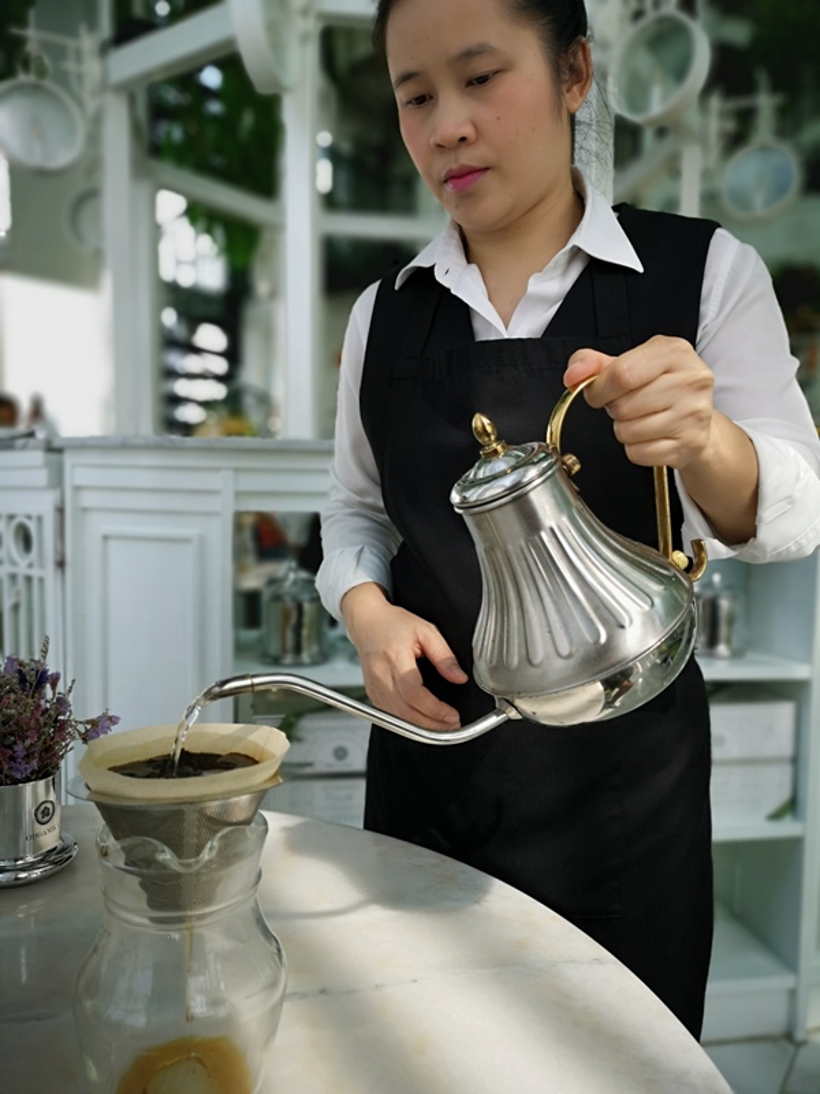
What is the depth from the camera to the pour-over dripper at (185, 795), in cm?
43.5
